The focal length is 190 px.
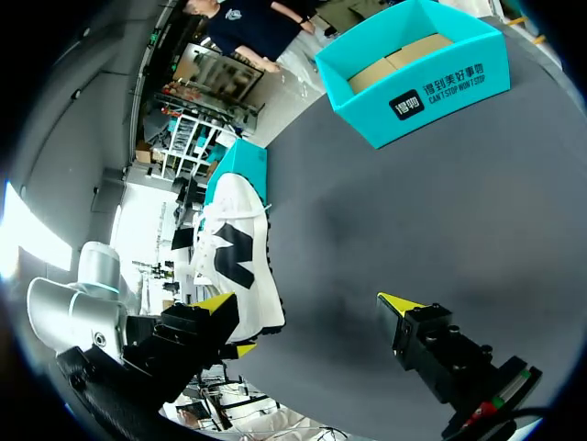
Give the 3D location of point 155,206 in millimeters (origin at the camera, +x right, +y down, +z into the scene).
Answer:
(-3479, -455, 3371)

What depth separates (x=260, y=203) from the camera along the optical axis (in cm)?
29.7

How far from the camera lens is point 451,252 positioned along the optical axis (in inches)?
9.29

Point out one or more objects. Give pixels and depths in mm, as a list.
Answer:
- dark emblem [233, 253]: 259 mm
- white shoe [254, 296]: 255 mm

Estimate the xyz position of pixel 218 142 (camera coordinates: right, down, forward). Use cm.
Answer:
(-168.9, -157.7, 313.0)

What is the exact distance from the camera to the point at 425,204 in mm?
281

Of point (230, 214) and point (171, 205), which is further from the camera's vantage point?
point (171, 205)

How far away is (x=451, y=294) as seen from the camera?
22.2 centimetres

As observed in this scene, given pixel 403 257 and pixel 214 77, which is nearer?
pixel 403 257

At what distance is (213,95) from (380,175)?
364.9 cm

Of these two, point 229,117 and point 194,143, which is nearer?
point 229,117

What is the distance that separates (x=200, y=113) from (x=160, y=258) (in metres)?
2.963

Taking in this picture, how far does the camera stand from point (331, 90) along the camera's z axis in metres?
0.297

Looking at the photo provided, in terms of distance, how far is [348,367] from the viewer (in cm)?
31.8

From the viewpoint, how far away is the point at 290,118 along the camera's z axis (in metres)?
2.308

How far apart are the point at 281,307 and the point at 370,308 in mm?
167

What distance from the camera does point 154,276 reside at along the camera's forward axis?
132.8cm

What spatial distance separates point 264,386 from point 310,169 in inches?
29.88
